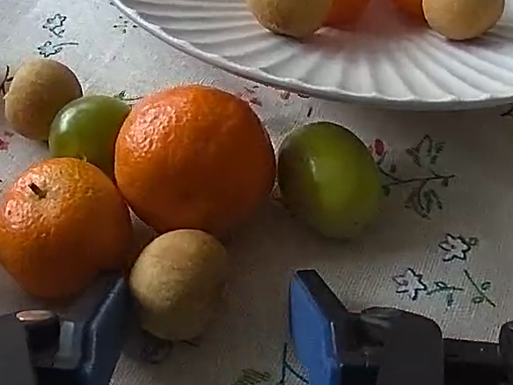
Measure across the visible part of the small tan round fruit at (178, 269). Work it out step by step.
Actual span ≈ 2.6 cm
Endpoints: (178, 230), (178, 340)
Apparent span = 340 − 230 = 110 px
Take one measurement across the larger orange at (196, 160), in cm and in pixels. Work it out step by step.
Actual span ≈ 4.0 cm
Endpoints: (115, 153), (274, 167)
Apparent span = √((274 − 115)² + (167 − 153)²) = 160 px
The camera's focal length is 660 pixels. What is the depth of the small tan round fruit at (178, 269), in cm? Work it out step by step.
Depth = focal length × actual span / apparent span = 660 × 2.6 / 110 = 15.6 cm
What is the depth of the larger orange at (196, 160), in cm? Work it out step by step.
Depth = focal length × actual span / apparent span = 660 × 4.0 / 160 = 16.5 cm
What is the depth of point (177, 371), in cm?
15.2
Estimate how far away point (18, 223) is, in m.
0.155
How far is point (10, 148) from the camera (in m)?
0.205
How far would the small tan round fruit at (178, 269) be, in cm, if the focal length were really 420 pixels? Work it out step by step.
Depth = focal length × actual span / apparent span = 420 × 2.6 / 110 = 9.9 cm
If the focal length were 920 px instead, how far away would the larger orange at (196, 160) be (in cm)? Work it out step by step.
Depth = focal length × actual span / apparent span = 920 × 4.0 / 160 = 23.0 cm
